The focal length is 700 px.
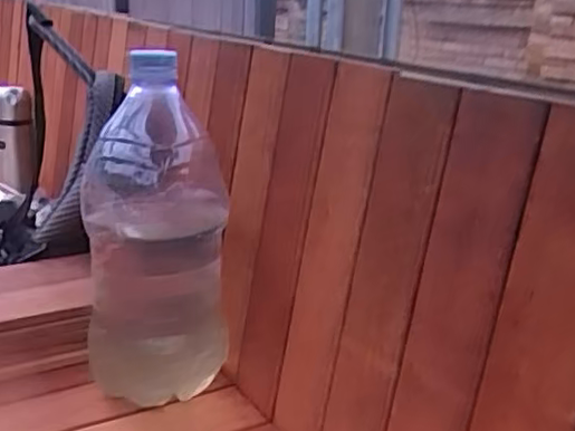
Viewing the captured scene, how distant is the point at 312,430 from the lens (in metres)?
0.580

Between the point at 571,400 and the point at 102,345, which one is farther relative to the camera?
the point at 102,345

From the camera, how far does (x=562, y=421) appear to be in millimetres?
381

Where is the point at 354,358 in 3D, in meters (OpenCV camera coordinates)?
(0.051, 0.109, 0.531)

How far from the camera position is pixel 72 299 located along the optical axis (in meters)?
0.704

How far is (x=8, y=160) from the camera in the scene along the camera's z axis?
1163mm

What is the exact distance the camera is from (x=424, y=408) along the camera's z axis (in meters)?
0.474

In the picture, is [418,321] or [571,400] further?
[418,321]

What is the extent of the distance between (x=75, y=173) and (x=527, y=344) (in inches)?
22.03

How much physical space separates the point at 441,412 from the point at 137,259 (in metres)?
0.276

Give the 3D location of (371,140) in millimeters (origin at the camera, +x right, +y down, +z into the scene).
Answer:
(62, -55, 515)

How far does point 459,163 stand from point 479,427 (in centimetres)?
16.4

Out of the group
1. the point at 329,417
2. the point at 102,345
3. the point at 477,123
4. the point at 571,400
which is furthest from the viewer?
the point at 102,345

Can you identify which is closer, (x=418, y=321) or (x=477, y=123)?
(x=477, y=123)

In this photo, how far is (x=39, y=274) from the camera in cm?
76.2

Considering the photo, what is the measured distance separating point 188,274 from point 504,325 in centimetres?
27.1

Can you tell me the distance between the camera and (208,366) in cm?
62.3

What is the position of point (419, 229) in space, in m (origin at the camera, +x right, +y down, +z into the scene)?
(0.090, 0.010, 0.480)

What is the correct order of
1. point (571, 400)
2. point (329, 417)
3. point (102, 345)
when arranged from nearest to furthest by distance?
1. point (571, 400)
2. point (329, 417)
3. point (102, 345)

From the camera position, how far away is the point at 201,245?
0.594 metres

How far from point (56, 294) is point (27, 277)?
0.192 ft

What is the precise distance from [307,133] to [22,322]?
334 mm

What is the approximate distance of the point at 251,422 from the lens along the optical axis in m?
0.616
